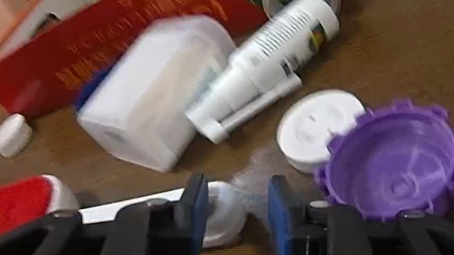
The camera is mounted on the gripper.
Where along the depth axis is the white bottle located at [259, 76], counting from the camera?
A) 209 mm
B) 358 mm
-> A) 209 mm
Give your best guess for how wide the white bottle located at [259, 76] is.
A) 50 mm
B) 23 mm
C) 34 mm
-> C) 34 mm
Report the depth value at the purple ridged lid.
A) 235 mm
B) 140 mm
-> B) 140 mm
